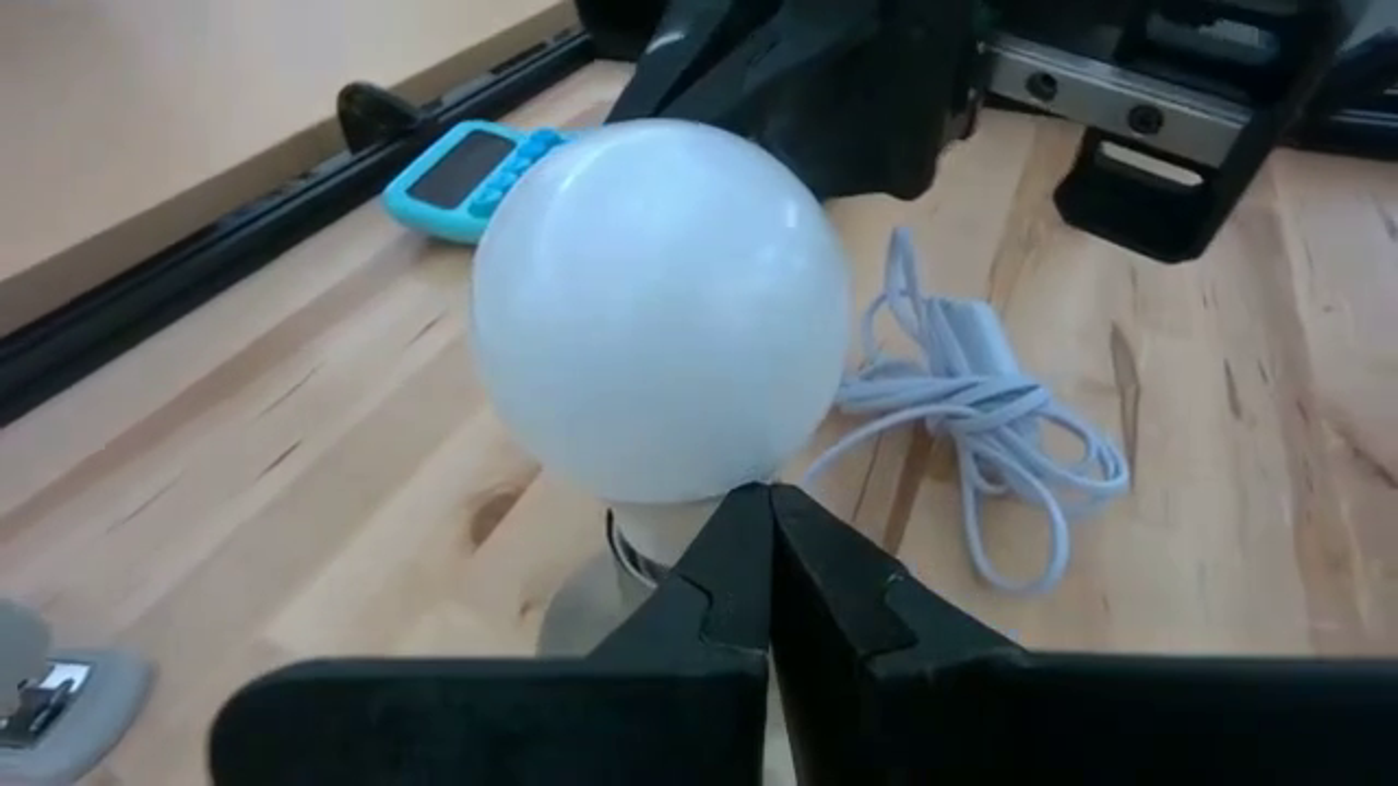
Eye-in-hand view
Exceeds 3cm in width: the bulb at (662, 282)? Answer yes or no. Yes
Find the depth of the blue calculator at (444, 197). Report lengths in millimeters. About 382mm
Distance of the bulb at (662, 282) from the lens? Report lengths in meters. About 0.10m
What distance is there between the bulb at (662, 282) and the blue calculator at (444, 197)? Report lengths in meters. About 0.32m
